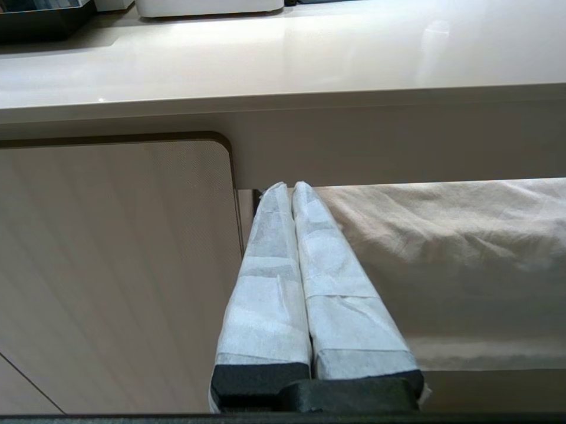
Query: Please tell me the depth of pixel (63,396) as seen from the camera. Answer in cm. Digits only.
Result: 70.2
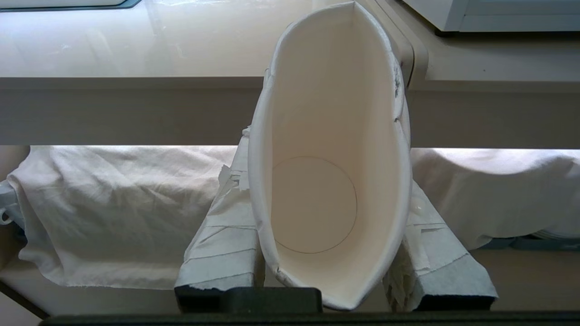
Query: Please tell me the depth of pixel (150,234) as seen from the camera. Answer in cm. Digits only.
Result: 67.6
